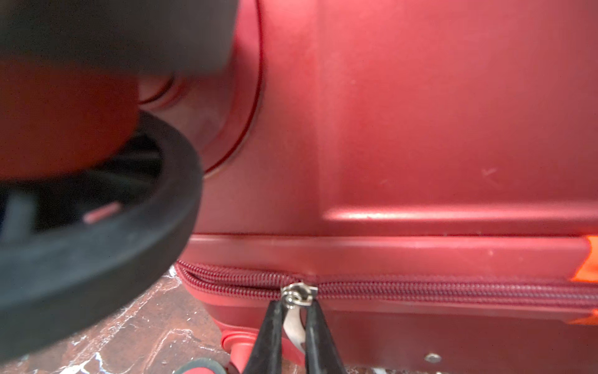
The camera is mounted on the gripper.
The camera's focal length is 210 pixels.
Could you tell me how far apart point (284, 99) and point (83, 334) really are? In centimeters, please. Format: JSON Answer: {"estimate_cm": 29.8}
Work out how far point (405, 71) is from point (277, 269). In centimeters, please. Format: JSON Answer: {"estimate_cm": 8.4}
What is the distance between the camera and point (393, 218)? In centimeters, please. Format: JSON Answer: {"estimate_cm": 7.4}
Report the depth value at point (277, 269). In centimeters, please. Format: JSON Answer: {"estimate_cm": 9.7}
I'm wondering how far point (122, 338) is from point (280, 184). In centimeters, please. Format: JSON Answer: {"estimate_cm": 24.4}
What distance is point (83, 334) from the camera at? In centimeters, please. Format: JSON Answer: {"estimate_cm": 20.8}
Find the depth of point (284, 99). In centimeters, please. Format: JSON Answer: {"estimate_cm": 6.1}
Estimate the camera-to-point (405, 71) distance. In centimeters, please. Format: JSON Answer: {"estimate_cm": 5.3}
